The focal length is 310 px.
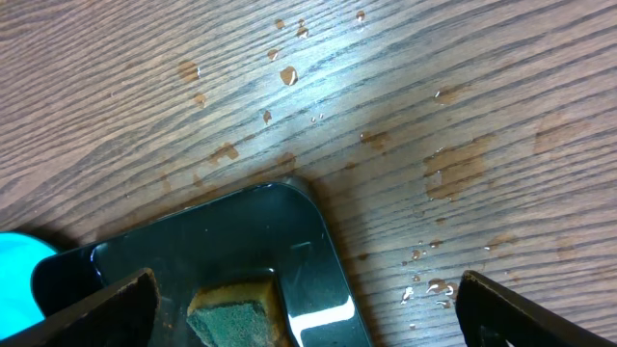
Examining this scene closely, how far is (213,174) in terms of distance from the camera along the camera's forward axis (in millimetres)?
201

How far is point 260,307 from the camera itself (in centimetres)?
18.8

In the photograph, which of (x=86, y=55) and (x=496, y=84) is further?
(x=86, y=55)

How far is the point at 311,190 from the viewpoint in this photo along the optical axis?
0.194 meters

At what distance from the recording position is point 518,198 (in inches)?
6.97

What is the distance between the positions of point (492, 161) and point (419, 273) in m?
0.080

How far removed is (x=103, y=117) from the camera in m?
0.203

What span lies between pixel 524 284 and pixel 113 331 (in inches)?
8.43

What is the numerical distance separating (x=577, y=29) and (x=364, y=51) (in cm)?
10.5

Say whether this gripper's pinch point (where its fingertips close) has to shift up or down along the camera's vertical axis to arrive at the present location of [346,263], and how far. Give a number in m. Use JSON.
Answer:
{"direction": "down", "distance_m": 0.024}

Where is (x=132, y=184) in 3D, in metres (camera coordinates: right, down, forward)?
(-0.117, 0.008, 0.211)

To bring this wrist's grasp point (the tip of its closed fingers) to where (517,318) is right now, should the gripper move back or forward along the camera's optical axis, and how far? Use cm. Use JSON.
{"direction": "back", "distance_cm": 2.6}

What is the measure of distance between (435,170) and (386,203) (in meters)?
0.034

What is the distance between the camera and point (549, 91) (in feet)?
0.533

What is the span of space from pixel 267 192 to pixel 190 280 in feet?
0.290

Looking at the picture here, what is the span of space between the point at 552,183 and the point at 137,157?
25.2 cm

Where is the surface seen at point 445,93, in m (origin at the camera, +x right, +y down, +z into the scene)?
(0.077, -0.043, 0.170)

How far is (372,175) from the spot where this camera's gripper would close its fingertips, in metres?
0.105

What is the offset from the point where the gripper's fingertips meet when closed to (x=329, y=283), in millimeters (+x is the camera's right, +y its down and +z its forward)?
(16, 38, 110)

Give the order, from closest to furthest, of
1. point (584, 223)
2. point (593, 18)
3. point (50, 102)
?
point (593, 18) → point (584, 223) → point (50, 102)

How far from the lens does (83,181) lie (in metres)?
0.216

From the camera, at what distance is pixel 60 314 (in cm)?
6.6

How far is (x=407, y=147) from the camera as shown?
0.180m

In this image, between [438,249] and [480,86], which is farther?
[438,249]

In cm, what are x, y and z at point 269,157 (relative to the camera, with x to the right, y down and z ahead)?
(-2.2, -0.9, 19.3)

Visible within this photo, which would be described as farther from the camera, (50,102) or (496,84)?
(50,102)

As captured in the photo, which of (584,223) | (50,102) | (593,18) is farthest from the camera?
(50,102)
